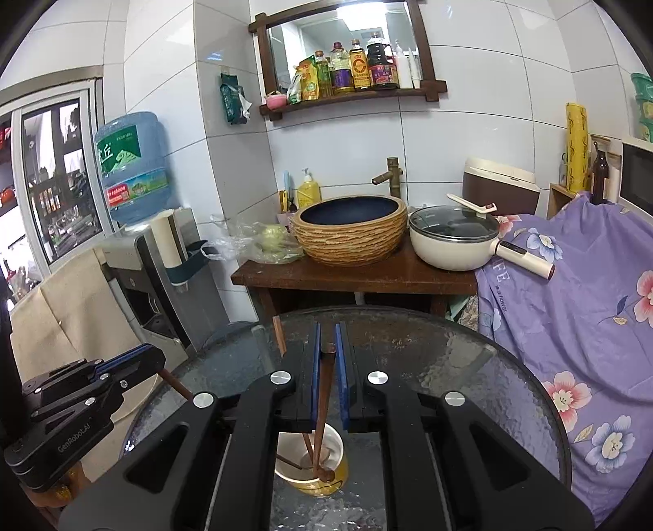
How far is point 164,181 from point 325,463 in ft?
3.110

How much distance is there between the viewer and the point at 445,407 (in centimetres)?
6.1

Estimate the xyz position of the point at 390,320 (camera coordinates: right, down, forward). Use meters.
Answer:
(0.145, 0.127, 0.542)

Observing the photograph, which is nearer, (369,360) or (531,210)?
(369,360)

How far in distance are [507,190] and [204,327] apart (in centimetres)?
123.6

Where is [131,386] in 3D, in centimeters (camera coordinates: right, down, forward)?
(-11.8, 7.4, 10.4)

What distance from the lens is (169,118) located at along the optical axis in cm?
67.9

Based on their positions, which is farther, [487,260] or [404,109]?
[404,109]

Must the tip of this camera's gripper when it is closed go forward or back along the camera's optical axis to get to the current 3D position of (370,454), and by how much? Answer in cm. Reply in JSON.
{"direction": "forward", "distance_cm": 15.3}

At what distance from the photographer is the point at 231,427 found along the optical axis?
6.3 centimetres

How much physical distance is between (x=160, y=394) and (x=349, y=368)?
0.535 meters

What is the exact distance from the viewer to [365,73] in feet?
2.382

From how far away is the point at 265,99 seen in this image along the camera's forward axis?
3.081ft

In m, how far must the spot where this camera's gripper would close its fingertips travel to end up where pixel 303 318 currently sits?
0.474

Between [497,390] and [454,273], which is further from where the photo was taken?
[454,273]

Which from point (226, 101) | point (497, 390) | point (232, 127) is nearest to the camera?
point (497, 390)

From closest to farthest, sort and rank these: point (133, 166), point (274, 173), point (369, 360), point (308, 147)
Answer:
point (369, 360)
point (133, 166)
point (308, 147)
point (274, 173)

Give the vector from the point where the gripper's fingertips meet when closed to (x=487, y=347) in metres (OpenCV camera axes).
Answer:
(0.322, 0.131, 0.276)

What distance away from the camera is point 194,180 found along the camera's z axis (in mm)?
778

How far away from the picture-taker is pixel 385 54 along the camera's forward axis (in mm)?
654

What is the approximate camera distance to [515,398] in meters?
0.288

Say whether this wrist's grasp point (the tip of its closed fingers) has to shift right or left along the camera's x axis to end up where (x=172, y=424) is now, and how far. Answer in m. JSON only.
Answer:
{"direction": "left", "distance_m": 0.046}

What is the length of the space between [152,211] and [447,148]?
1.142 meters

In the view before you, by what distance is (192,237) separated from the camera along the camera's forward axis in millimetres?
861

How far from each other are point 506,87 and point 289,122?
96.8cm

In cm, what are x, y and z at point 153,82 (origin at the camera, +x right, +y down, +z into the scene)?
(-68.3, -71.5, 61.3)

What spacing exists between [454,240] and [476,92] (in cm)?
68.5
